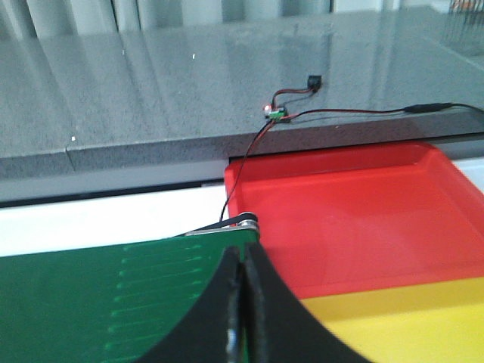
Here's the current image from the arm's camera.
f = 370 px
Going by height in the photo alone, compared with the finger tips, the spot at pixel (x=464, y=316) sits lower.
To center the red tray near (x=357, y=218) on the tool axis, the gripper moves 0.152 m right and 0.162 m down.
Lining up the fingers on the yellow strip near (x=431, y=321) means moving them 0.188 m right and 0.201 m down.
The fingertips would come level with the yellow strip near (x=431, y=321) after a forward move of 0.204 m.
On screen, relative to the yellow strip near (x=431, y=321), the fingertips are higher.
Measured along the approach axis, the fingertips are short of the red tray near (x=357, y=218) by 0.350 m.
